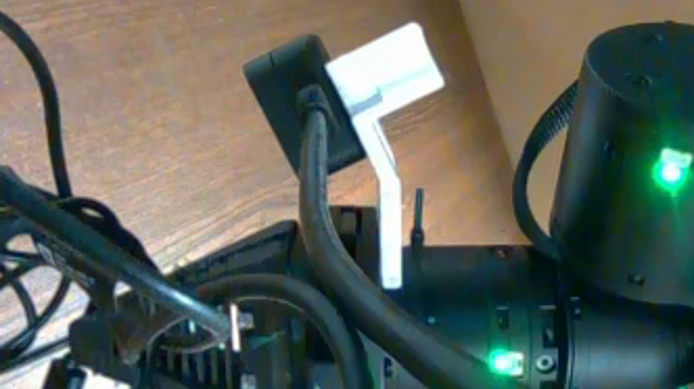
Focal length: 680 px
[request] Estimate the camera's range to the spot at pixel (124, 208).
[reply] About 45.0 centimeters
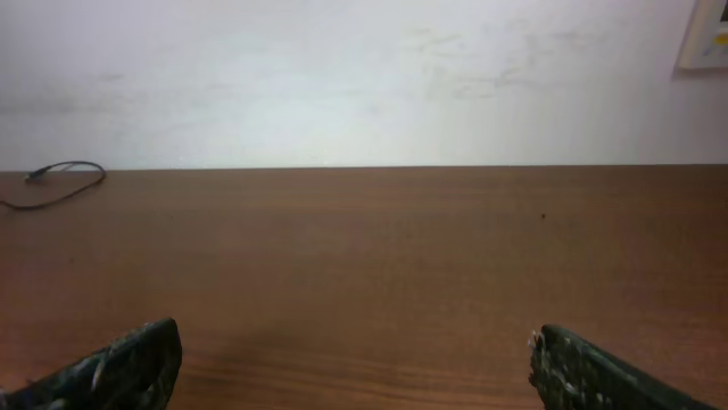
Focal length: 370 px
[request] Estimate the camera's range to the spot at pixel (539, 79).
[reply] About 53.3 centimeters
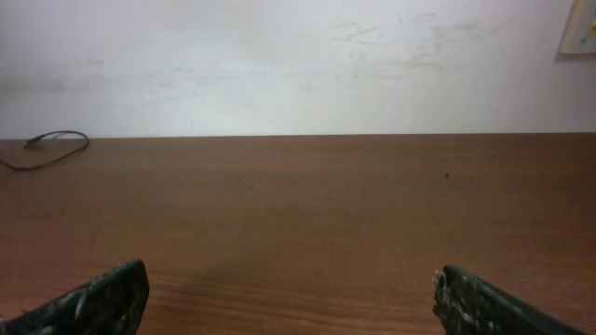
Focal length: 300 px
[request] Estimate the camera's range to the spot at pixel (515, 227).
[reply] About 34.7 centimeters
